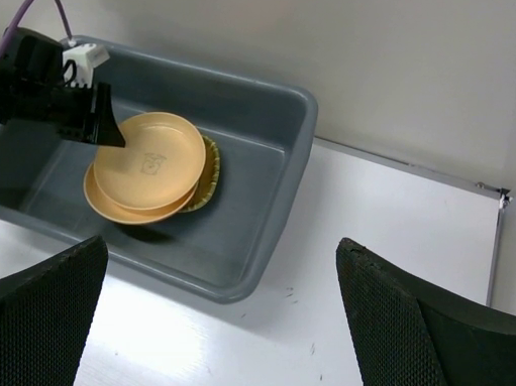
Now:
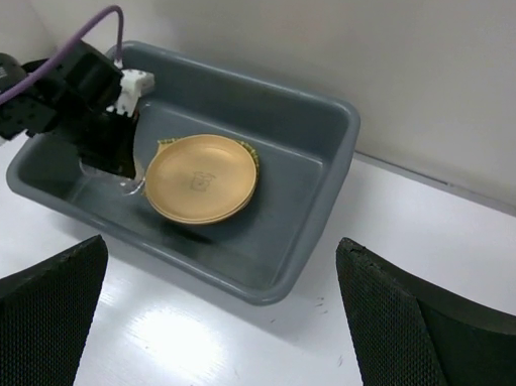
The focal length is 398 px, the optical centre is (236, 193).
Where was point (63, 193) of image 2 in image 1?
[15, 202]
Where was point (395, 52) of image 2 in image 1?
[346, 35]
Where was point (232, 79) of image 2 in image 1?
[185, 70]
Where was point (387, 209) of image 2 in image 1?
[350, 193]
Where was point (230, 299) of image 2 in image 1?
[199, 297]
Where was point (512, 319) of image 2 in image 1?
on the gripper
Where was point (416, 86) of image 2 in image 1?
[370, 68]
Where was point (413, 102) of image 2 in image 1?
[368, 84]
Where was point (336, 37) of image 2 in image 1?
[287, 22]
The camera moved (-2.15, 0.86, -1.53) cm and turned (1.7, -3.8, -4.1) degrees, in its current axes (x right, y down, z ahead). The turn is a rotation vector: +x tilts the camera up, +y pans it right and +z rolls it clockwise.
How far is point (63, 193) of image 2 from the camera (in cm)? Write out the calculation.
Same point in image 1: (15, 202)
Lens distortion: small
Corrected for the turn = (15, 202) rotated by (-1.7, 3.8, 4.1) degrees = (48, 199)
Parallax in x = 48 - 63 = -15 px
Pixels from centre = 48 - 236 = -188 px
Depth = (focal length · move right - pixels from centre · move ahead) / parallax = (398 · (-2.15) - (-188) · (-1.53)) / (-15) = (-855.7 - 287.64) / (-15) = -1143.34 / (-15) = 76.2 cm
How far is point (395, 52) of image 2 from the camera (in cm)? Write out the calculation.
Same point in image 1: (346, 35)
Lens distortion: small
Corrected for the turn = (346, 35) rotated by (-1.7, 3.8, 4.1) degrees = (384, 55)
Parallax in x = 384 - 395 = -11 px
Pixels from centre = 384 - 236 = 148 px
Depth = (focal length · move right - pixels from centre · move ahead) / parallax = (398 · (-2.15) - 148 · (-1.53)) / (-11) = (-855.7 - (-226.44)) / (-11) = -629.26 / (-11) = 57.2 cm
